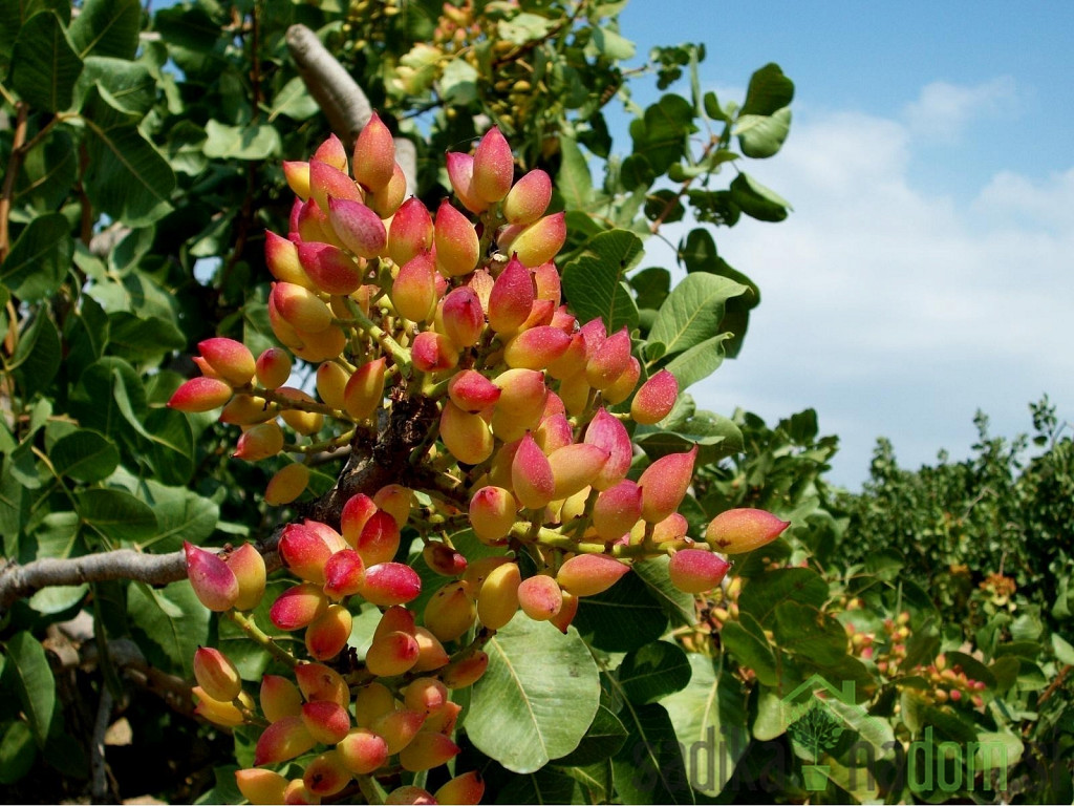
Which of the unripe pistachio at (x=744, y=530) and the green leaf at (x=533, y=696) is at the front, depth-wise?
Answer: The unripe pistachio
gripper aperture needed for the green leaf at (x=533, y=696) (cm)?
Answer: 4.9 cm
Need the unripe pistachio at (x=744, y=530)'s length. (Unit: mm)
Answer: 24 mm
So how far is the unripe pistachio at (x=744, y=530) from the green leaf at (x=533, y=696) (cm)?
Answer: 10.6 cm
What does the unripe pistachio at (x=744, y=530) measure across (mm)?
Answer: 12 mm
